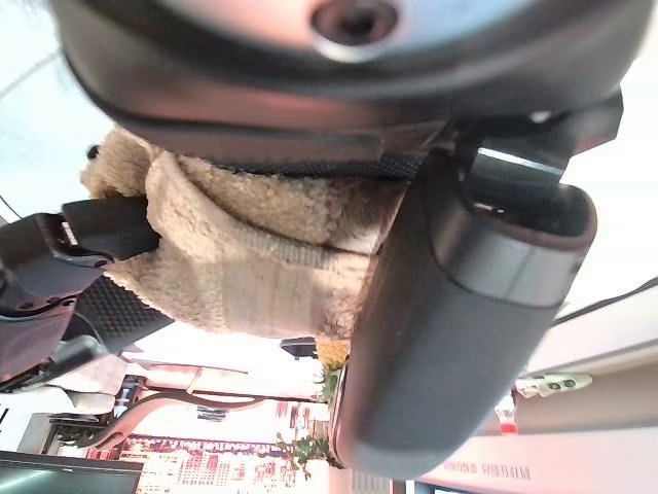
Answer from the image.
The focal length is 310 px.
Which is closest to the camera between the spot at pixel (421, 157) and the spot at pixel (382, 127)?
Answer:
spot at pixel (382, 127)
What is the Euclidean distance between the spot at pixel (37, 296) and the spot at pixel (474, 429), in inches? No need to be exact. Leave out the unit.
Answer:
7
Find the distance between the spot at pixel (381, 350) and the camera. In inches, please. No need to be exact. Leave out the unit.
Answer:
3
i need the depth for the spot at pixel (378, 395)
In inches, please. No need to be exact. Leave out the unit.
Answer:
4
